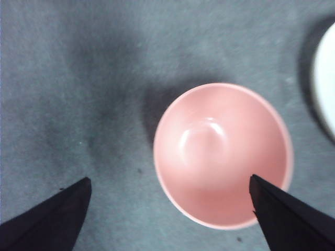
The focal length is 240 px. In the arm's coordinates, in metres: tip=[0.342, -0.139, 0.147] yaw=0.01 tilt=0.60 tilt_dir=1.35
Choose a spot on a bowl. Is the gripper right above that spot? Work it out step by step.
Bowl: pixel (222, 154)
Where the gripper would land: (160, 181)
Offset right in the image ~ 0.072 m
Offset up in the image ~ 0.027 m
Image right, in the arm's axes = (cos(yaw), sin(yaw)) = (cos(0.01), sin(0.01)) = (1.000, 0.010)
Image up, in the arm's axes = (-sin(yaw), cos(yaw)) = (-0.010, 1.000)
Move = offset right * image right + offset up * image up = 0.072 * (1.000, 0.010) + 0.027 * (-0.010, 1.000) = (0.072, 0.028) m
Goal = tip + move = (0.342, -0.139) + (0.072, 0.028) = (0.414, -0.111) m
Distance to move = sqrt(0.072**2 + 0.028**2) = 0.077 m
Lined up (within 0.02 m)? 0.077 >= 0.02, so no
